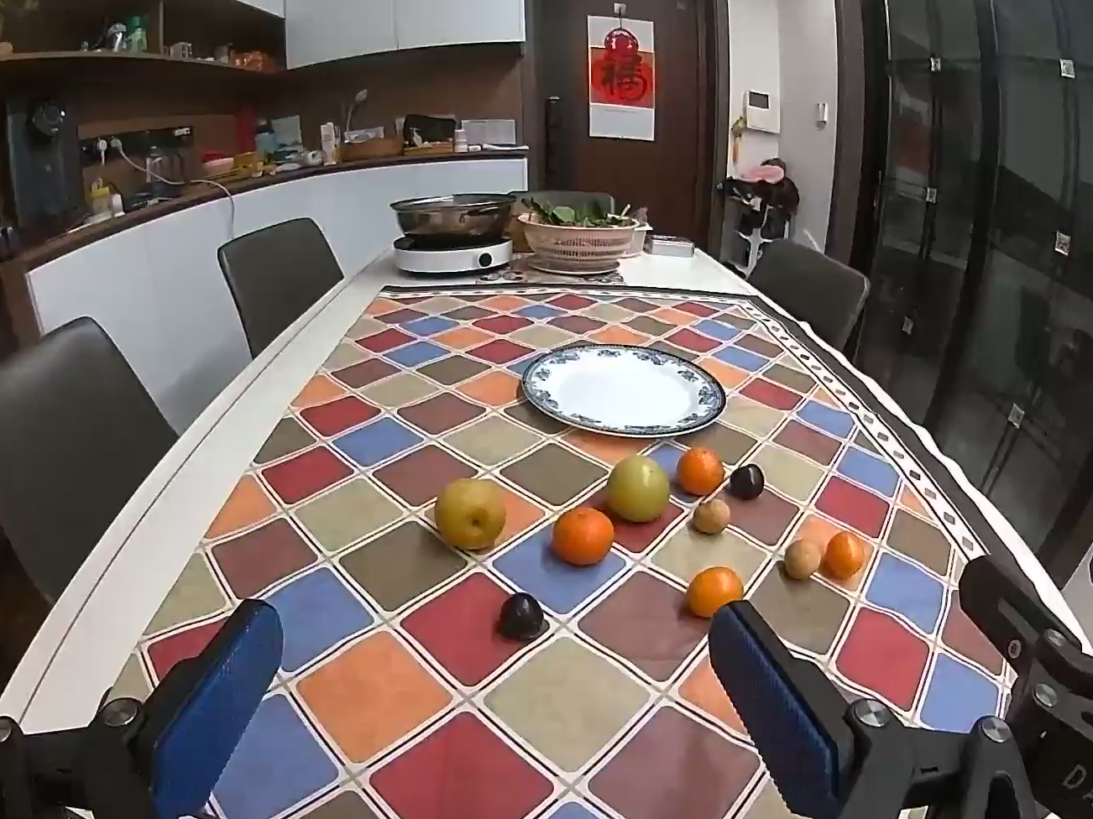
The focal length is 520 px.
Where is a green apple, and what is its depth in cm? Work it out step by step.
Location: (470, 510)
Edge pixels: (470, 479), (470, 550)
Apparent span = 550 - 479 = 71 px
Real span ≈ 4.7 cm
Distance from the camera = focal length · real span / apparent span = 520 · 4.7 / 71 = 34.4 cm
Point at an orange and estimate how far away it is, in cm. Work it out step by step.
Location: (583, 533)
Edge pixels: (551, 536), (613, 536)
Apparent span = 613 - 551 = 62 px
Real span ≈ 4.0 cm
Distance from the camera = focal length · real span / apparent span = 520 · 4.0 / 62 = 33.5 cm
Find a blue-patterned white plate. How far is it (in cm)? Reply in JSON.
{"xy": [587, 385], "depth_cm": 55.0}
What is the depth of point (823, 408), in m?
0.520
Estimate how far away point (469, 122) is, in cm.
194.2
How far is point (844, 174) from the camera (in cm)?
143.8
